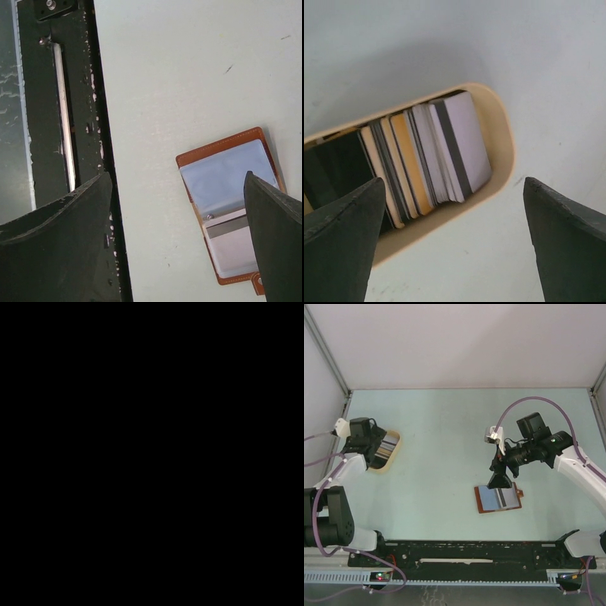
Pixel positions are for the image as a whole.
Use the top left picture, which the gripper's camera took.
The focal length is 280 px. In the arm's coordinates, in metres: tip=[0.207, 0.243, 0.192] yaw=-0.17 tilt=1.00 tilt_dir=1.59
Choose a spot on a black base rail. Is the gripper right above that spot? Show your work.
Black base rail: pixel (66, 123)
Where the gripper would land: (220, 175)
Offset right in the image ≈ -0.219 m
Offset up in the image ≈ 0.072 m
Image right, in the arm's axes = (cos(yaw), sin(yaw)) = (cos(-0.17), sin(-0.17)) = (0.986, -0.169)
Image up, in the arm's axes = (-sin(yaw), cos(yaw)) = (0.169, 0.986)
Move = offset right × image right + offset up × image up = -0.219 × (0.986, -0.169) + 0.072 × (0.169, 0.986) = (-0.204, 0.108) m
New position = tip + move = (0.207, 0.243) + (-0.204, 0.108) = (0.003, 0.351) m
Distance to move = √((-0.204)² + 0.108²) = 0.231 m
Lined up (within 0.02 m)? 0.231 ≥ 0.02, so no
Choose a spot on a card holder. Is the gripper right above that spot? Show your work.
Card holder: pixel (226, 180)
Where the gripper would land: (220, 175)
Offset right in the image ≈ 0.006 m
Offset up in the image ≈ -0.006 m
Image right, in the arm's axes = (cos(yaw), sin(yaw)) = (cos(-0.17), sin(-0.17)) = (0.986, -0.169)
Image up, in the arm's axes = (-sin(yaw), cos(yaw)) = (0.169, 0.986)
Move = offset right × image right + offset up × image up = 0.006 × (0.986, -0.169) + (-0.006) × (0.169, 0.986) = (0.005, -0.007) m
New position = tip + move = (0.207, 0.243) + (0.005, -0.007) = (0.212, 0.236) m
Distance to move = √(0.005² + (-0.007)²) = 0.009 m
Lined up (within 0.02 m)? 0.009 < 0.02, so yes
